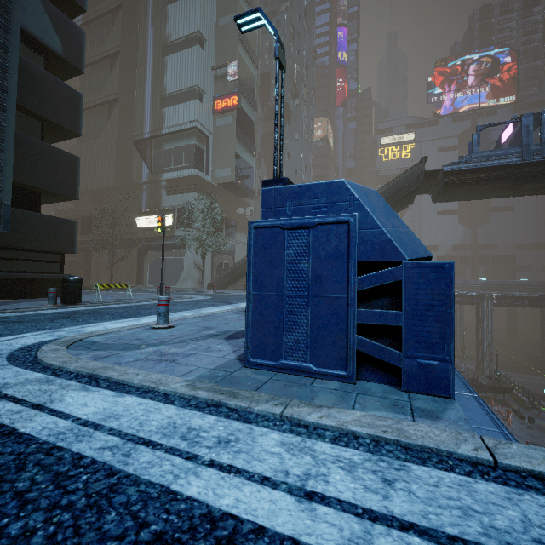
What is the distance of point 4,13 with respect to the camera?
7828 mm

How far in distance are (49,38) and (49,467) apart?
17.0 m

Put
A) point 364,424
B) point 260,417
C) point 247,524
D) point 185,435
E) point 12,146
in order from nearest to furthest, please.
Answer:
point 247,524
point 185,435
point 364,424
point 260,417
point 12,146

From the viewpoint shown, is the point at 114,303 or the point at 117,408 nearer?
the point at 117,408

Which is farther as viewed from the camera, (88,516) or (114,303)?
(114,303)

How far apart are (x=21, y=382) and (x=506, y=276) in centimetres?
9255

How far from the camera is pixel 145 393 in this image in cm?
235

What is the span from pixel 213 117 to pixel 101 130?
51.8ft

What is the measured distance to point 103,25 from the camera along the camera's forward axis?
3625 centimetres

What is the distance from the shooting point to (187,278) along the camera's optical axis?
1139 inches

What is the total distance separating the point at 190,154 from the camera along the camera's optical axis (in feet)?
98.5

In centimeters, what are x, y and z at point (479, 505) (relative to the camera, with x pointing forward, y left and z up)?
(120, -92, -103)

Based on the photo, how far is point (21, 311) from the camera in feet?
24.5

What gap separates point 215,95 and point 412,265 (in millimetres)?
36682

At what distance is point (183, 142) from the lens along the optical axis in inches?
1198

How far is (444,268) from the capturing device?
2.36 metres

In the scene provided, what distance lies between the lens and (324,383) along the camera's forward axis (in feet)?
8.55

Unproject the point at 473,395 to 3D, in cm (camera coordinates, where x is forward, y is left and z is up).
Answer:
(282, -208, -127)

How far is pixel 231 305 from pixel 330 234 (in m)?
8.23

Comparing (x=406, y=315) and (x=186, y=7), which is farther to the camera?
(x=186, y=7)

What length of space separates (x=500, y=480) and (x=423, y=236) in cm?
8808

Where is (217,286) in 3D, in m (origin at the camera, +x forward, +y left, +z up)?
(26.80, 5.40, -1.38)

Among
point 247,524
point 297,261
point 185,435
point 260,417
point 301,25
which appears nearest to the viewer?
point 247,524
